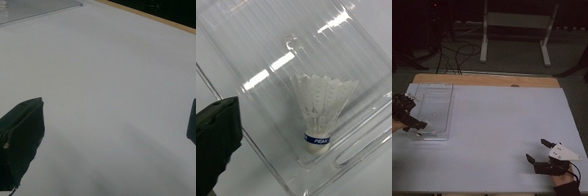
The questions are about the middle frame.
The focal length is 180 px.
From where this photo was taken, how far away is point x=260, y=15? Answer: The depth is 21.7 centimetres.
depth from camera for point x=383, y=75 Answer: Estimated at 19.4 centimetres.
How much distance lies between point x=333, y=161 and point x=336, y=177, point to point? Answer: Somewhere around 1.8 centimetres.
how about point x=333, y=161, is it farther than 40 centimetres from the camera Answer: no
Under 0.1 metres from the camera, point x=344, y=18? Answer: no
